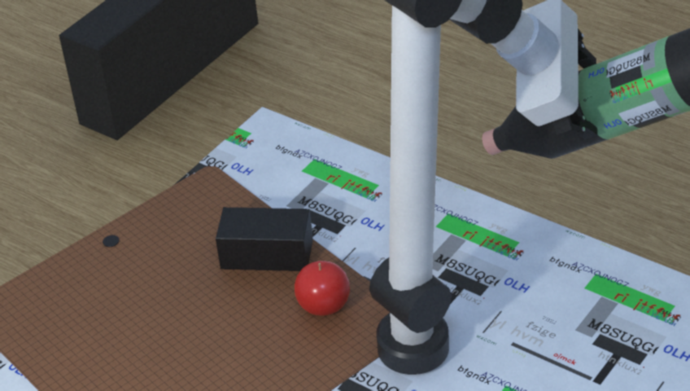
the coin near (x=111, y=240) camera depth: 2.03 meters.
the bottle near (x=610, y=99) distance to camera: 1.77 meters.
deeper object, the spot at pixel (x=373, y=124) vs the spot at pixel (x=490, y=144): The spot at pixel (x=373, y=124).
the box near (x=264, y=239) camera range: 1.94 meters.
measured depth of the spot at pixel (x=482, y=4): 1.63 meters.
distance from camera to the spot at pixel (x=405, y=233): 1.70 meters.
